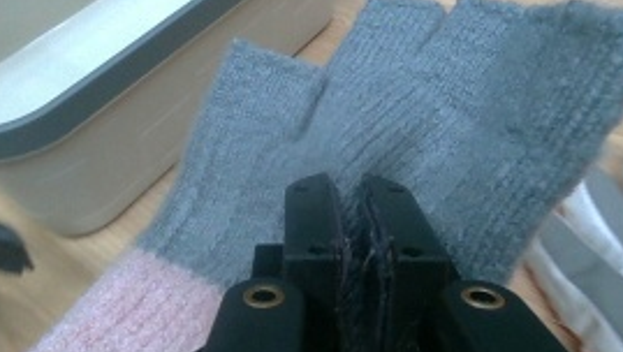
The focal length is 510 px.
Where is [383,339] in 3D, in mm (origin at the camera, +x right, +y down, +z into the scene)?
(12, 26, 81)

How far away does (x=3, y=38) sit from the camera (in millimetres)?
347

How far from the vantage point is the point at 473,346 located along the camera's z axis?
6.1cm

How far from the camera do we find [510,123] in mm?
122

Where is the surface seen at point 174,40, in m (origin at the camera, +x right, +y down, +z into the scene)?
(-0.063, -0.062, 0.232)

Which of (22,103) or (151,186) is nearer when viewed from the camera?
(151,186)

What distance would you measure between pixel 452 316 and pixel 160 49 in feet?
0.65

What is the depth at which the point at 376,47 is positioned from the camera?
0.565 feet

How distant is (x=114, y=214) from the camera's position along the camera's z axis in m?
0.26

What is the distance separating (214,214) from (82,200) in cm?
12.2

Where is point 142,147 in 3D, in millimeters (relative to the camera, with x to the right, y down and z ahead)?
(-86, -15, 254)

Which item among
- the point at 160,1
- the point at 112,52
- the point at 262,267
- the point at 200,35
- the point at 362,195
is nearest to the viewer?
the point at 262,267

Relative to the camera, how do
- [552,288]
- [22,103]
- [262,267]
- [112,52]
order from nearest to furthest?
[262,267], [552,288], [22,103], [112,52]

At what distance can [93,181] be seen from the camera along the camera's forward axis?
23.7 centimetres

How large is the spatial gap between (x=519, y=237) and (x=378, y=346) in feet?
0.14

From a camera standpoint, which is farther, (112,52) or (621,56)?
(112,52)

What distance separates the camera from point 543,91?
11.8 centimetres

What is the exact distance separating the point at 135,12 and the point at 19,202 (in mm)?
204

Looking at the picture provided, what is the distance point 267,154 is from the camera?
0.16 metres

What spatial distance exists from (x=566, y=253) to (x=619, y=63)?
0.14m

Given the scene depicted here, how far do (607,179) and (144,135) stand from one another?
0.735ft

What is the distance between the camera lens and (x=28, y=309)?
9.31 inches

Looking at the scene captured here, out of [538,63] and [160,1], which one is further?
[160,1]
